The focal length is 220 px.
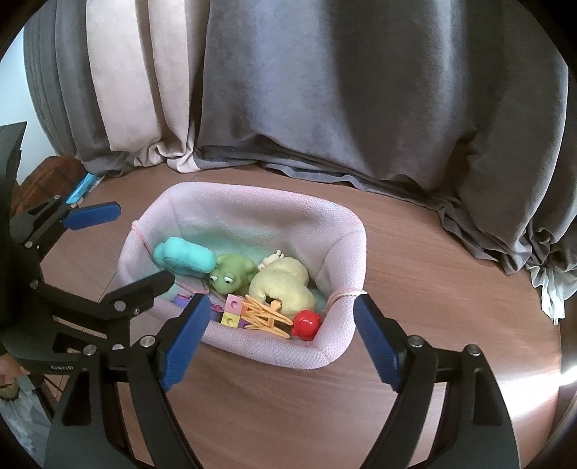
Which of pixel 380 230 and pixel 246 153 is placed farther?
pixel 246 153

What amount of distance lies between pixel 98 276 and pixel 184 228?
22.7cm

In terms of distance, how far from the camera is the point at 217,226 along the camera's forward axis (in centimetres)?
25.6

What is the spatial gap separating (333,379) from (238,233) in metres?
0.201

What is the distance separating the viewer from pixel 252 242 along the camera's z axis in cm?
26.5

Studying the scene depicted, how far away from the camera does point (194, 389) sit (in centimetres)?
19.4

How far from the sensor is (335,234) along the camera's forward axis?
0.196 meters

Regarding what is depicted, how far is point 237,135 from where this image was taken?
378 millimetres

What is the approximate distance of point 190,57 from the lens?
0.256m

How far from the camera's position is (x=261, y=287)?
0.185 metres

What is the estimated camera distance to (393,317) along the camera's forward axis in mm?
242

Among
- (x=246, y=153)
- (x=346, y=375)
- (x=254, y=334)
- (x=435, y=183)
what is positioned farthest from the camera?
(x=246, y=153)

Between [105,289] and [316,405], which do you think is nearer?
[316,405]

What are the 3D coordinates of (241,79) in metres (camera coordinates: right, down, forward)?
(-0.059, -0.225, 0.260)

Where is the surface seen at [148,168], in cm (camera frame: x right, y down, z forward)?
(-36.1, -17.9, 50.1)

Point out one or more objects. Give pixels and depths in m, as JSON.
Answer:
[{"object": "teal plush", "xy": [184, 258], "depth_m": 0.201}, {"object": "red toy", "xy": [307, 323], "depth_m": 0.159}, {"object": "soft pink basket", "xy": [273, 355], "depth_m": 0.135}, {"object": "pale yellow plush", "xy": [284, 284], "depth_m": 0.184}, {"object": "green frog", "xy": [230, 272], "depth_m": 0.229}]

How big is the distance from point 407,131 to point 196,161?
0.430 metres

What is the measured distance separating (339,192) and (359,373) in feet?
1.009
